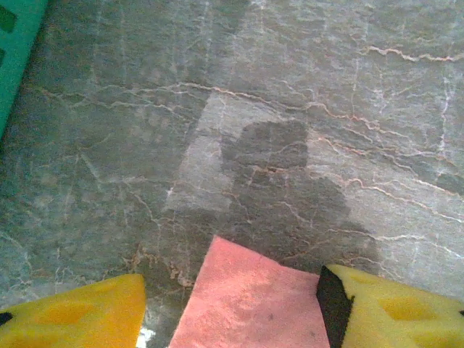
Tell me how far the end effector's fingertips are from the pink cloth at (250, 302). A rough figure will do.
1cm

